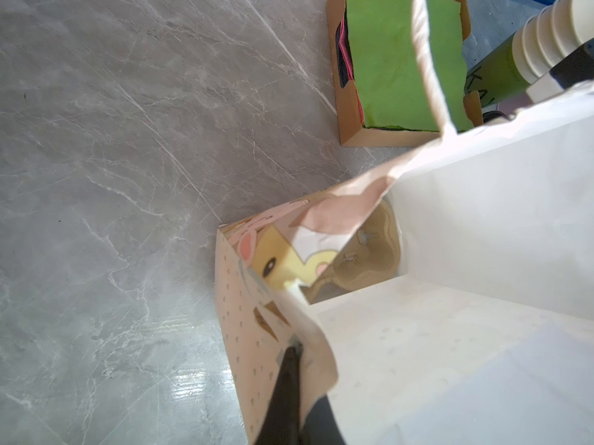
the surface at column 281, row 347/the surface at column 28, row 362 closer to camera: the surface at column 281, row 347
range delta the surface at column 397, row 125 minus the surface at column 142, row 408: 5 centimetres
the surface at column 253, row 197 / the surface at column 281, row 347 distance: 24 centimetres
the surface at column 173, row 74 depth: 30 centimetres
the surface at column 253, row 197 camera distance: 32 centimetres
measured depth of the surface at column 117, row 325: 27 centimetres
